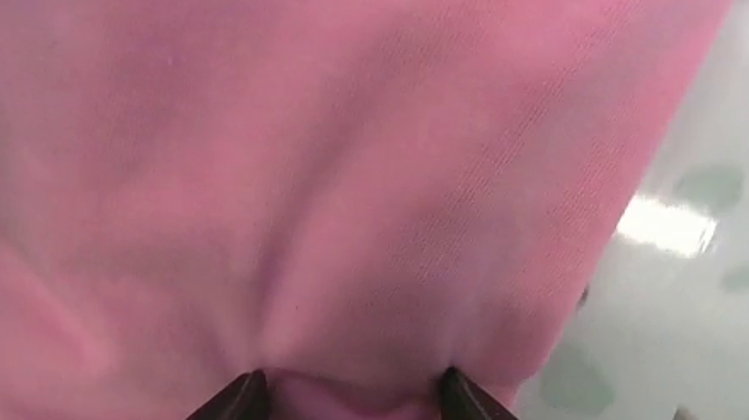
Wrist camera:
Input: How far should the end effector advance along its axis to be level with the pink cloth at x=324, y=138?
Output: 2.0 centimetres.
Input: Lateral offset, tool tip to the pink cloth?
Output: Left by 0.5 centimetres.
